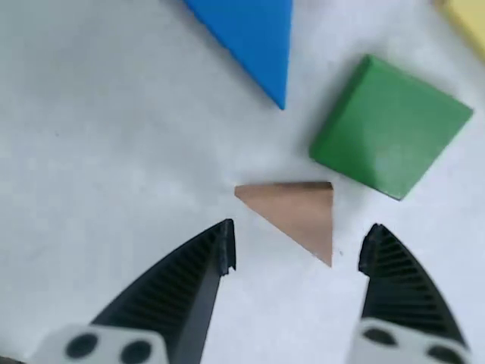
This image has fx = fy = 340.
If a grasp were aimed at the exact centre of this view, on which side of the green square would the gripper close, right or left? Left
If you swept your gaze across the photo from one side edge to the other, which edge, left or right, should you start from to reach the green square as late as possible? Left
